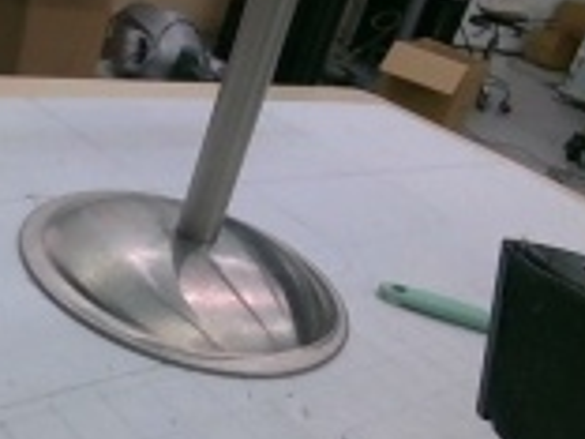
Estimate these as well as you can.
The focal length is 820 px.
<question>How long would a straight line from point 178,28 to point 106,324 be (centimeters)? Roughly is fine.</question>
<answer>250 cm.</answer>
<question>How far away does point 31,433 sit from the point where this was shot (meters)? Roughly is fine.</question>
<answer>0.24 m.</answer>
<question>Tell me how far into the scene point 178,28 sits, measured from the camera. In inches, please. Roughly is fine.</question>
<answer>106 in.</answer>
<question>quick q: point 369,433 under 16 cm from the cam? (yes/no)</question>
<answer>No.</answer>
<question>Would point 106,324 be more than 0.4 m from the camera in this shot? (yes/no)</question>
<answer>No.</answer>
